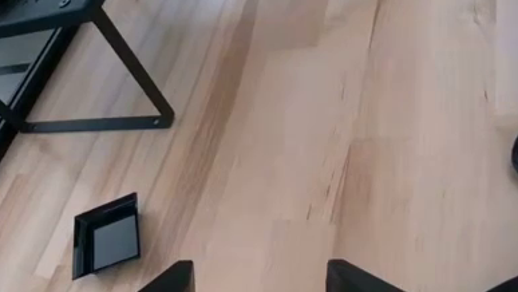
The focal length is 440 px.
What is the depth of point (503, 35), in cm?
32.1
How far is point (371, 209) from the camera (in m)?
0.292
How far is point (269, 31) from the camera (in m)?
0.426
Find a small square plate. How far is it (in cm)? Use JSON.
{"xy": [106, 243], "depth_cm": 36.2}
